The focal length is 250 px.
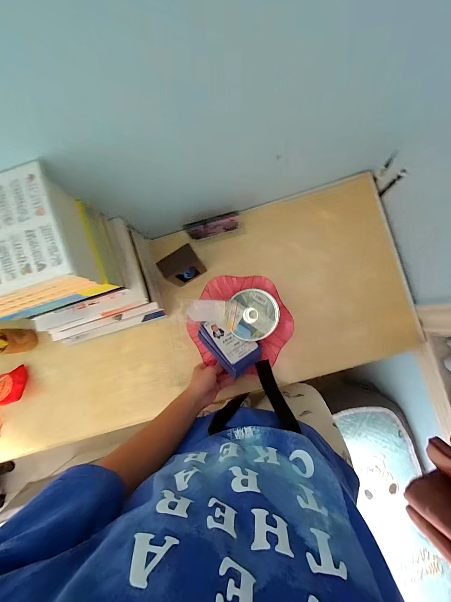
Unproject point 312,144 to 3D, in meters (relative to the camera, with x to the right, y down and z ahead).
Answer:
(0.256, -0.448, 0.751)

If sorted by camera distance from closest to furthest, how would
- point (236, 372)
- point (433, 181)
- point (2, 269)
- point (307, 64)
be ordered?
1. point (2, 269)
2. point (236, 372)
3. point (433, 181)
4. point (307, 64)

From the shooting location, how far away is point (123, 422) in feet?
2.058

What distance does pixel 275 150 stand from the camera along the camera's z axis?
769 millimetres

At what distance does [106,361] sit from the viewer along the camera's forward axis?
64.3cm

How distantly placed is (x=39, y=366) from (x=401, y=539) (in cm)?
118.3

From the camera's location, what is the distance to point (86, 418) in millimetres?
655

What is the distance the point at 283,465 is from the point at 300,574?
0.122 metres

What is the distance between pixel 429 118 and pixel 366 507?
3.567ft

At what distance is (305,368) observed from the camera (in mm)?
594

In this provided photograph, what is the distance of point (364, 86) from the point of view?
26.26 inches

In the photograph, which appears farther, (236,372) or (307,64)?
(307,64)

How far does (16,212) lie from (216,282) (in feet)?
1.173

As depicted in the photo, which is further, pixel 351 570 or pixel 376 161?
pixel 376 161

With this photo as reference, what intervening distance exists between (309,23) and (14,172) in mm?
764

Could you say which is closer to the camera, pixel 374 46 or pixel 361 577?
pixel 361 577

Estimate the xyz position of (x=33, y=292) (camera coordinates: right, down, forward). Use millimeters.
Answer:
(-278, -10, 378)

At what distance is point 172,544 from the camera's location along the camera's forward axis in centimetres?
18.1

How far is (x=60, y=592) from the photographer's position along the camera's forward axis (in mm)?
151

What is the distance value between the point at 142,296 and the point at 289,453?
15.46 inches

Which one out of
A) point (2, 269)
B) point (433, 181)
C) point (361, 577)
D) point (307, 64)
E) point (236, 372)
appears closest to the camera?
point (361, 577)

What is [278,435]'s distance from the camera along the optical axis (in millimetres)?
340

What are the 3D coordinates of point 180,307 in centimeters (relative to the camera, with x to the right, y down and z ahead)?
(-9.8, 1.8, 56.7)
